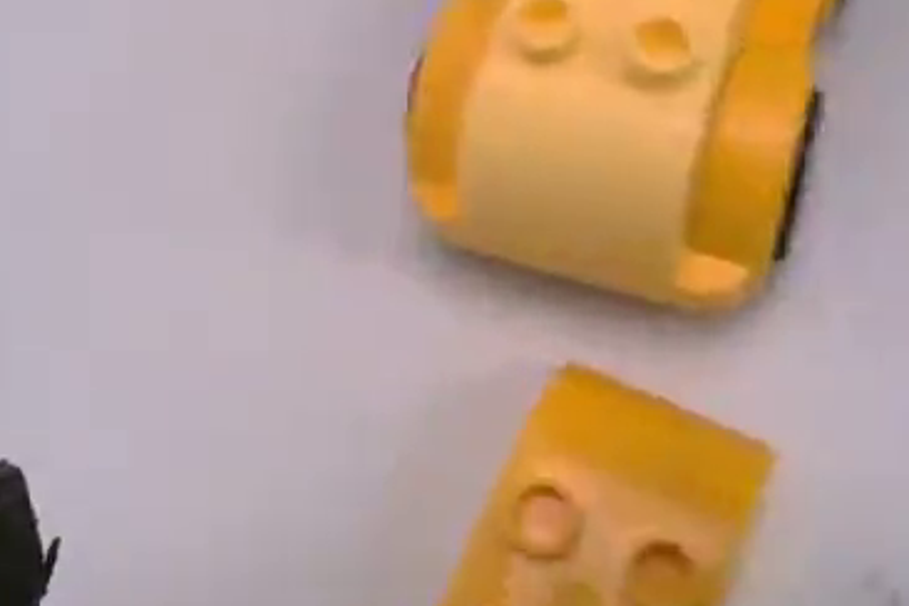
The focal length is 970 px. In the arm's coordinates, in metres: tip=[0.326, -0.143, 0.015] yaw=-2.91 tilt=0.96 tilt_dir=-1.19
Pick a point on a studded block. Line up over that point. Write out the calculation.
Studded block: at (579, 584)
Going straight down, the gripper lands at: (565, 550)
Offset right in the picture ≈ 0.001 m
Offset up in the picture ≈ -0.004 m
Picture right, in the arm's axes = (cos(yaw), sin(yaw)) = (cos(-2.91), sin(-2.91)) = (-0.973, -0.230)
Picture up, in the arm's axes = (-sin(yaw), cos(yaw)) = (0.230, -0.973)
Move = offset right * picture right + offset up * picture up = 0.001 * (-0.973, -0.230) + (-0.004) * (0.230, -0.973) = (-0.002, 0.004) m
Goal = tip + move = (0.326, -0.143) + (-0.002, 0.004) = (0.324, -0.139) m
Length of the move = sqrt((-0.002)^2 + 0.004^2) = 0.004 m
Already lined up (within 0.02 m)? 0.004 < 0.02, so yes
